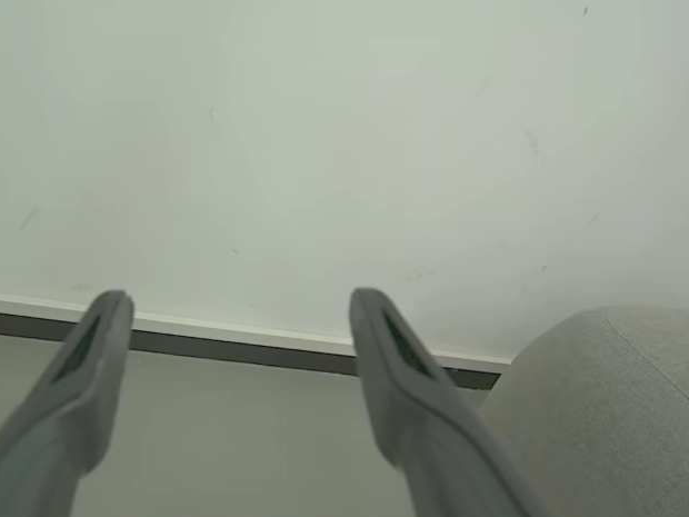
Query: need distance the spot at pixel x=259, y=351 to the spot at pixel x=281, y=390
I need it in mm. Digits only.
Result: 69
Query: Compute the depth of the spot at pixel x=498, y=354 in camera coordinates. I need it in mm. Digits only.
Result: 1001
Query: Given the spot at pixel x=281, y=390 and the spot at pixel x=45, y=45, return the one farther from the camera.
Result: spot at pixel x=281, y=390
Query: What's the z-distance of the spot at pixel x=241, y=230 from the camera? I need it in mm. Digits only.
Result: 728
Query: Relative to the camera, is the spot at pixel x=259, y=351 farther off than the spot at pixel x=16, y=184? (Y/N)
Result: Y
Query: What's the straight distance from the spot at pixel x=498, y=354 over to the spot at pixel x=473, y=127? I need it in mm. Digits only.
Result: 430
